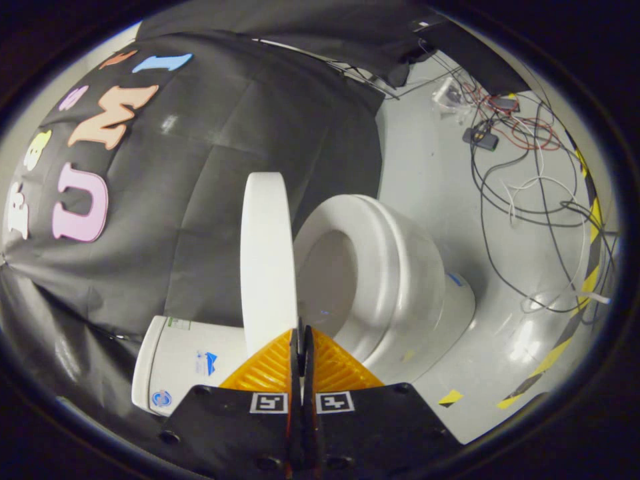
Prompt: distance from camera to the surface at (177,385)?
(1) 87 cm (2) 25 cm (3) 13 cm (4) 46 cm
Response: 2

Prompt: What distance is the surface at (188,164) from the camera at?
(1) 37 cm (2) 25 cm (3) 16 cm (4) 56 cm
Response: 4

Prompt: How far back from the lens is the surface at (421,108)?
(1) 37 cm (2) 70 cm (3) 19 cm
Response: 2

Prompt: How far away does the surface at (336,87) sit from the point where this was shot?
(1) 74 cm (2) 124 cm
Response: 1

